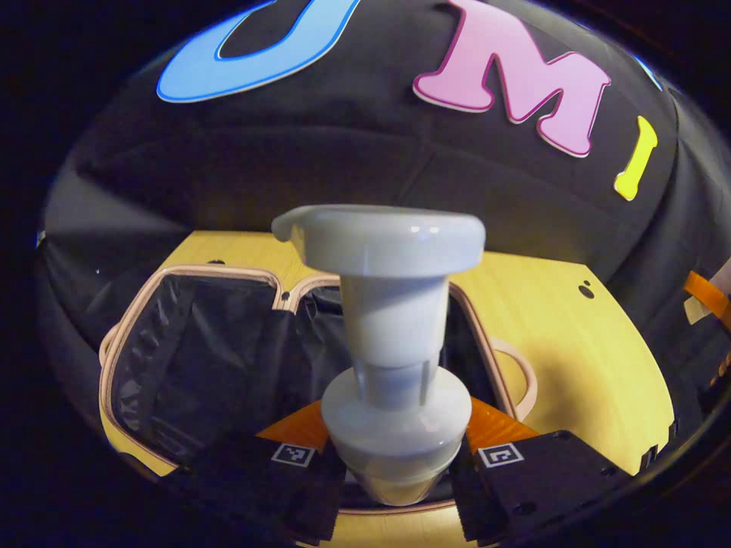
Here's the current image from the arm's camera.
(1) Depth of the yellow wooden table located at (575, 350) from the viewer (centimeters)? Answer in JSON.
Solution: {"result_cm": 33.8}
(2) How far off is pixel (433, 276) from whoever took this picture (centimeters)? Answer in JSON.
Solution: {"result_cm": 4.7}
(3) Find the distance between the white pump bottle located at (392, 335) and the yellow wooden table located at (575, 350). Use centimeters. Answer in JSON.
Solution: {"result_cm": 52.2}
